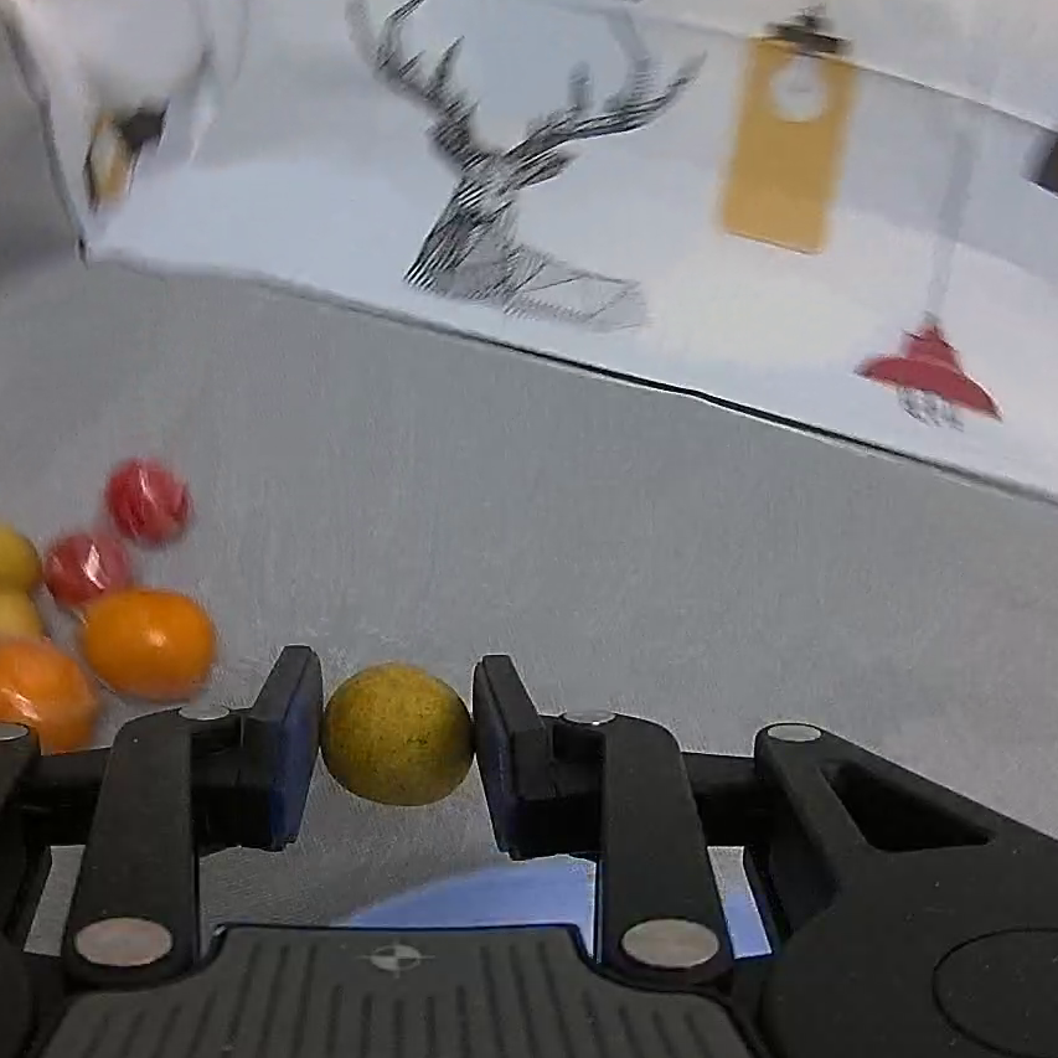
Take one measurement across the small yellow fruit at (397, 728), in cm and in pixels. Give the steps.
True size ≈ 2.1 cm
Opposite edges: (397, 664), (397, 805)
Size in pixels = 805 − 664 = 141 px
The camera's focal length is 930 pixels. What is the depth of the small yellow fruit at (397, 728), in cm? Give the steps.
Depth = focal length × true size / size in pixels = 930 × 2.1 / 141 = 13.9 cm
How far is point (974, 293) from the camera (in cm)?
42.6
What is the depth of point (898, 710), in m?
0.282
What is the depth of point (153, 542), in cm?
32.7
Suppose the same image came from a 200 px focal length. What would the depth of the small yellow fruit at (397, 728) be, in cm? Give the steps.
Depth = focal length × true size / size in pixels = 200 × 2.1 / 141 = 3.0 cm
